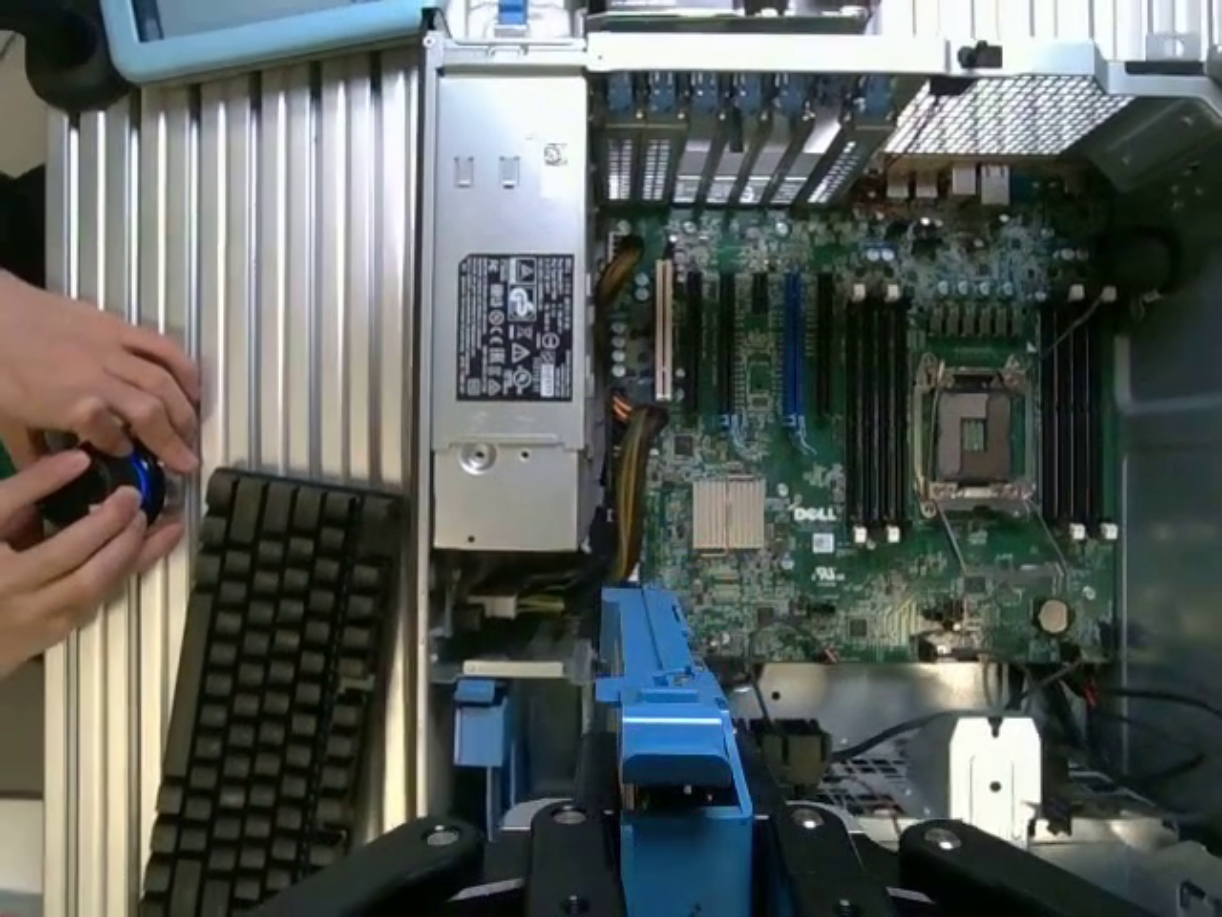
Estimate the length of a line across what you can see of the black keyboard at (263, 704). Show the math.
Physical size: about 12.1 cm
Opposite edges: (176, 690), (369, 721)
Size in the image = sqrt((369 - 176)^2 + (721 - 690)^2) = 195 px
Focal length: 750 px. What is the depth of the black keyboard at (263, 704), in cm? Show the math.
Distance = focal length * physical size / size in the image = 750 * 12.1 / 195 = 46.5 cm
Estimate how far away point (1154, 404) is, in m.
0.447
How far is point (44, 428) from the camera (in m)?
0.437
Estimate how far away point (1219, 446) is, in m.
0.399
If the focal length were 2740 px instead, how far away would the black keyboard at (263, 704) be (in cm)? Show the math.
Distance = focal length * physical size / size in the image = 2740 * 12.1 / 195 = 170.0 cm
